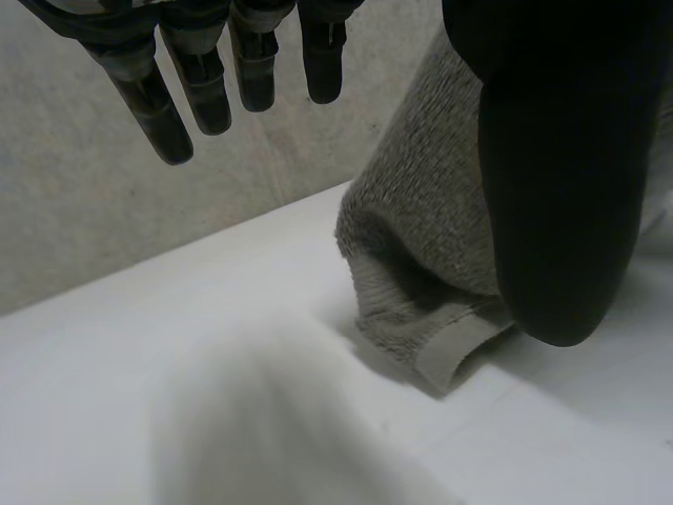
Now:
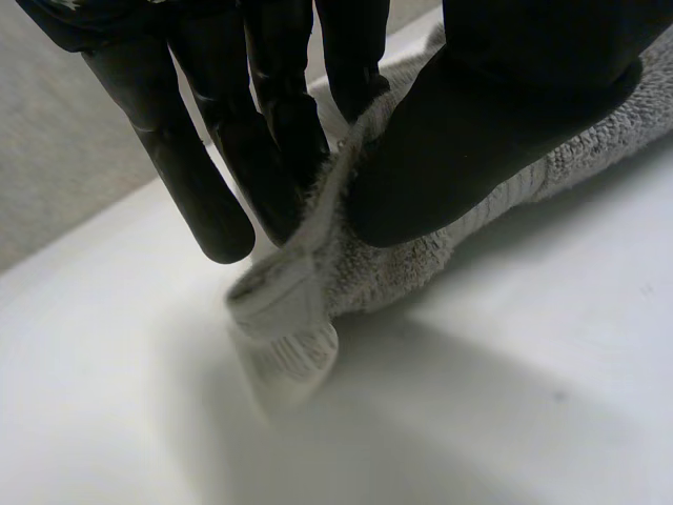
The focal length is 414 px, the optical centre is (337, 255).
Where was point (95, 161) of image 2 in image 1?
[202, 199]
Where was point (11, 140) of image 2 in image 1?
[147, 174]
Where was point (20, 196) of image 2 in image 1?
[141, 217]
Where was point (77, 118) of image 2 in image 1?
[198, 164]
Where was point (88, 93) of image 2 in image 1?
[211, 146]
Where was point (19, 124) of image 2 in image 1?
[156, 163]
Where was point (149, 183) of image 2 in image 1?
[239, 224]
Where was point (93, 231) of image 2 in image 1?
[186, 256]
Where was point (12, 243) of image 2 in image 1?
[125, 252]
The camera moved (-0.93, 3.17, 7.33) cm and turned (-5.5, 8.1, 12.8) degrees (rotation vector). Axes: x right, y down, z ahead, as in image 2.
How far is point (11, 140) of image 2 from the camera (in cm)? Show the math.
In image 1: (147, 174)
Lens distortion: small
With the camera's turn undone = (147, 174) rotated by (5.5, -8.1, -12.8) degrees = (46, 180)
Shift in y = 180 - 140 = 40 px
Pixels from centre = 180 - 255 = -75 px
Depth = (focal length * move down - pixels from centre * move ahead) / shift = (414 * 3.17 - (-75) * 7.33) / 40 = (1312.38 - (-549.75)) / 40 = 1862.13 / 40 = 46.6 cm
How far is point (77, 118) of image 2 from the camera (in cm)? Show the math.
In image 1: (198, 164)
Lens distortion: small
With the camera's turn undone = (198, 164) rotated by (5.5, -8.1, -12.8) degrees = (102, 158)
Shift in y = 158 - 118 = 40 px
Pixels from centre = 158 - 255 = -97 px
Depth = (focal length * move down - pixels from centre * move ahead) / shift = (414 * 3.17 - (-97) * 7.33) / 40 = (1312.38 - (-711.01)) / 40 = 2023.39 / 40 = 50.6 cm
